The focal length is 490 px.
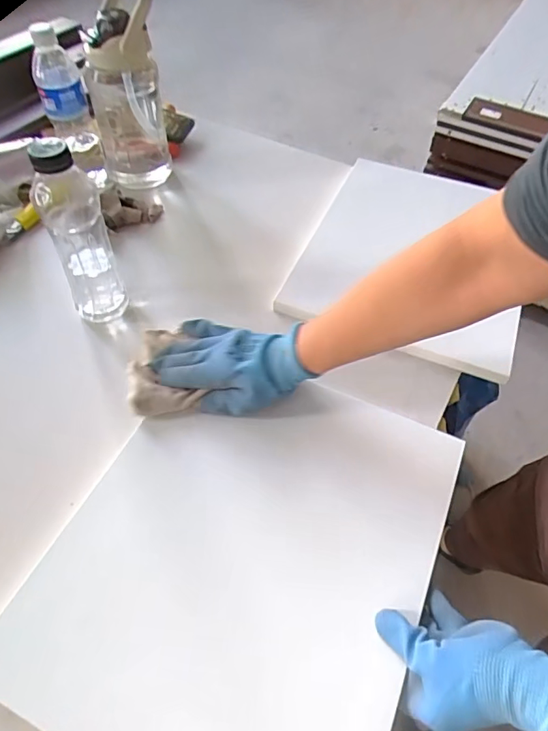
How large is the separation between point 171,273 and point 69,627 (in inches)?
18.05

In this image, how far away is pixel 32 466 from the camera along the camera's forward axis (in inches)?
20.58

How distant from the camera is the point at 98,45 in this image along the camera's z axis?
67.6 centimetres

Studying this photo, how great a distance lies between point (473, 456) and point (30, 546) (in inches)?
51.25

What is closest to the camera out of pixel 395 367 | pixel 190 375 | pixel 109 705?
pixel 109 705

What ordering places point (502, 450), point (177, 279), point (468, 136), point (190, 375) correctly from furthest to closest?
1. point (468, 136)
2. point (502, 450)
3. point (177, 279)
4. point (190, 375)

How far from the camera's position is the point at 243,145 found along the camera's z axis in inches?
36.81

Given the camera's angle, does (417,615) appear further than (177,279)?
No

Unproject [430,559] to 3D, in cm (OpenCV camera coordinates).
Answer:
(14.8, 18.3, 46.0)

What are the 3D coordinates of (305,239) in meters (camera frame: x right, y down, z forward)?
(0.050, -0.200, 0.772)

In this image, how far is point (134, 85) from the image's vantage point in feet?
2.420

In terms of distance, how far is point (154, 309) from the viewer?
2.207 feet

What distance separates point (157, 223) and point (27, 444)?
40.7cm

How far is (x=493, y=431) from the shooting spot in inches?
57.71

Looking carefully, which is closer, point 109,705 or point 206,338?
point 109,705

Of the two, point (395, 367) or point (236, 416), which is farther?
point (395, 367)

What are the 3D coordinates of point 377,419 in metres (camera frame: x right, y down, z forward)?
(0.117, 0.061, 0.549)

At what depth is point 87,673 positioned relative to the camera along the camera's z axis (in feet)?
1.299

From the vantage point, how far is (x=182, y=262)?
0.717 metres

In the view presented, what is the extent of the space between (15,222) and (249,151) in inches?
17.22

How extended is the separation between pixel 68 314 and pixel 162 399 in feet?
0.752

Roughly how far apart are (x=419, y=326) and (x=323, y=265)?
297 millimetres

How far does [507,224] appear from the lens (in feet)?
1.058
